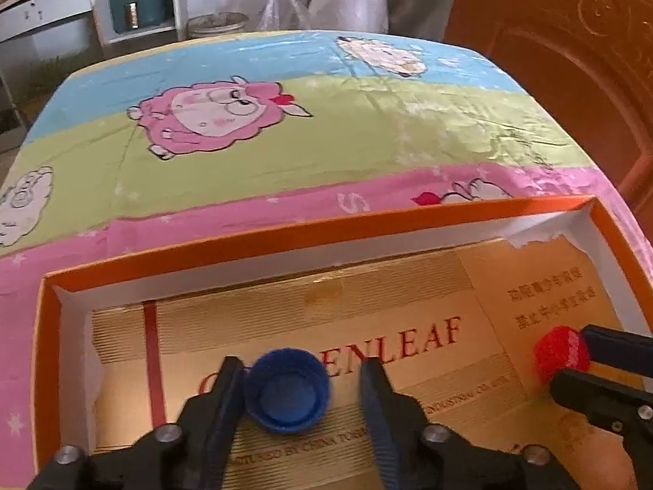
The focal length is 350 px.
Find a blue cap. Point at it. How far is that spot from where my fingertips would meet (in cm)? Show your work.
Where the fingertips would meet: pixel (304, 368), depth ≈ 13.1 cm
Blue cap: pixel (288, 389), depth ≈ 11.9 cm
Ahead = object depth - fingertip depth = 11.9 - 13.1 = -1.2 cm
Right of the fingertips ≈ -0.6 cm
Down from the fingertips ≈ 0.5 cm
Straight-line distance = √(ahead² + right² + down²) = √((-1.2)² + (-0.6)² + 0.5²) = 1.4 cm
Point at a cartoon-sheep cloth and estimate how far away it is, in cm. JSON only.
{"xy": [309, 136], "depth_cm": 21.1}
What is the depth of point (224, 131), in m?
0.21
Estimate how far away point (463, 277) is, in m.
0.16
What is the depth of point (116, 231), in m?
0.16
